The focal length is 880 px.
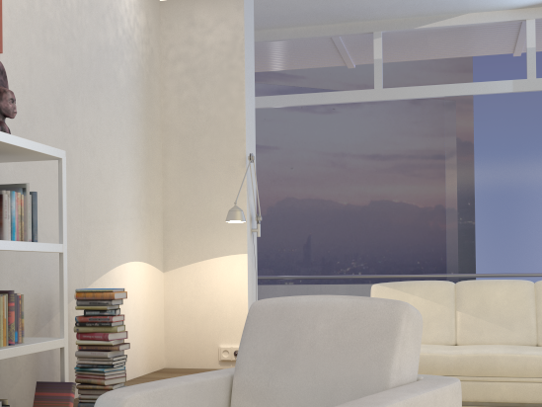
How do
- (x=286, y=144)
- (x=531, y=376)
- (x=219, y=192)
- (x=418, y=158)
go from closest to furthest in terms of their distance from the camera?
(x=531, y=376) → (x=219, y=192) → (x=286, y=144) → (x=418, y=158)

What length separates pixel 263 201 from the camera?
14.3 meters

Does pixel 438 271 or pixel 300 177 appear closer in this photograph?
pixel 300 177

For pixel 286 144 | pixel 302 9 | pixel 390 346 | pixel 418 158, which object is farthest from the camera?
pixel 418 158

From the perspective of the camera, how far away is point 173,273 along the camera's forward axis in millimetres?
7109

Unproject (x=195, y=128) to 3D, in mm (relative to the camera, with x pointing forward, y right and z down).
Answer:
(7156, -612, -603)

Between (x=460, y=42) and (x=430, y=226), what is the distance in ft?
20.2

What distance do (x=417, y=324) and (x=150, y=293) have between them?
4121 millimetres

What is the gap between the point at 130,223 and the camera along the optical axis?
6.44 meters

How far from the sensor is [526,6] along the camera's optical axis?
915cm

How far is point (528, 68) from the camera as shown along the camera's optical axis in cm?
917

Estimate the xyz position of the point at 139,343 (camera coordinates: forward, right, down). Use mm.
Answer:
(6525, -992, 1055)

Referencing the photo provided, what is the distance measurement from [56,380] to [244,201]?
95.7 inches

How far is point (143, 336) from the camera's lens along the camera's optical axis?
6614 millimetres

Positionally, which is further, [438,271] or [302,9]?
[438,271]

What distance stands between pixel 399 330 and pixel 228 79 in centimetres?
456

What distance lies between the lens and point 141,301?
6.60 metres

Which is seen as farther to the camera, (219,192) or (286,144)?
(286,144)

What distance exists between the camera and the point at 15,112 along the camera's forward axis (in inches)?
162

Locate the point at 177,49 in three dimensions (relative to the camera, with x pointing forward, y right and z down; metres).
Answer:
(7.24, -0.77, -1.25)

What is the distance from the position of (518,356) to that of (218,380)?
11.4ft

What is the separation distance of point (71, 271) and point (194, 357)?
193 cm

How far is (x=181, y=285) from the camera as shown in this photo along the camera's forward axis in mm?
7087
